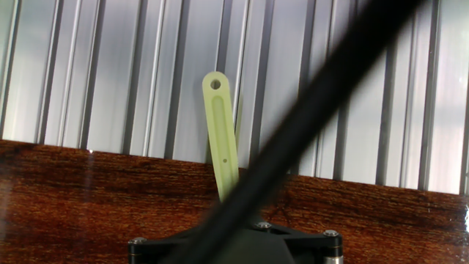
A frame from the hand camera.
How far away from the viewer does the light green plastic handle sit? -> 30.5 cm
